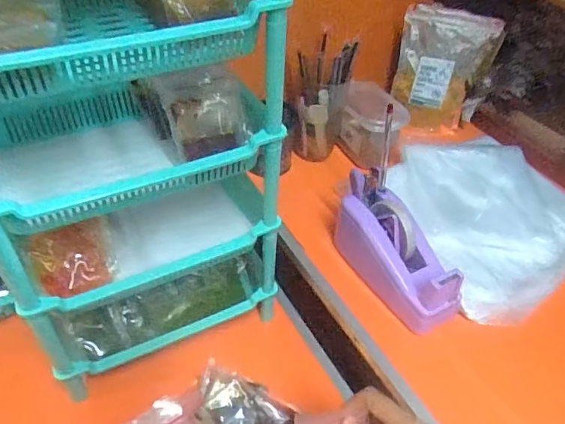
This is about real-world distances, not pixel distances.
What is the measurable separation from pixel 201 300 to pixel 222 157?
0.841 feet

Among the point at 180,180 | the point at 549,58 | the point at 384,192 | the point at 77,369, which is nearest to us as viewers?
the point at 180,180

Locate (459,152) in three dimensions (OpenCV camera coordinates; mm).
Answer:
(295, -99, 806)

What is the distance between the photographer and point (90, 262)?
22.50 inches

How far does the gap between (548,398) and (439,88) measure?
528 mm

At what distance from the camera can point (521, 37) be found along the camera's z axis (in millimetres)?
823

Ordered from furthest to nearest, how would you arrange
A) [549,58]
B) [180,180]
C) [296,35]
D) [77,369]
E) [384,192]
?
[549,58]
[296,35]
[384,192]
[77,369]
[180,180]

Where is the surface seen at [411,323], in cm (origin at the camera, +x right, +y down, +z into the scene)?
(16.3, 14.1, 61.3)

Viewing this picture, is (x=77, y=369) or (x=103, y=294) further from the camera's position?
(x=77, y=369)

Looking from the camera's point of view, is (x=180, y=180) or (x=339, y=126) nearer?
(x=180, y=180)

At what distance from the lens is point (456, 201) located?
734mm

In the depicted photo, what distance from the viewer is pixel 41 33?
350 mm

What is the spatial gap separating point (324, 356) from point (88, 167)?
408mm

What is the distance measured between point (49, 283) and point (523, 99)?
81.8cm

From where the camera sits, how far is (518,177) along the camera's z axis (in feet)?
2.535

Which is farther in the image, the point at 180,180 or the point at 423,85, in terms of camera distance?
the point at 423,85

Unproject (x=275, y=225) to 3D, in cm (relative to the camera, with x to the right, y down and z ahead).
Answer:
(-0.9, 1.6, 58.9)

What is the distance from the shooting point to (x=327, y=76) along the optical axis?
75.6 centimetres

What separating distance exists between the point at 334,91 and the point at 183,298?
1.283 ft

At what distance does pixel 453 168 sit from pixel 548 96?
27.0cm

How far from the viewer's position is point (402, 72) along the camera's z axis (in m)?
0.878

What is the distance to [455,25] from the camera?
808mm

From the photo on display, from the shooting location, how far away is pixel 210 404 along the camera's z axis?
0.603m
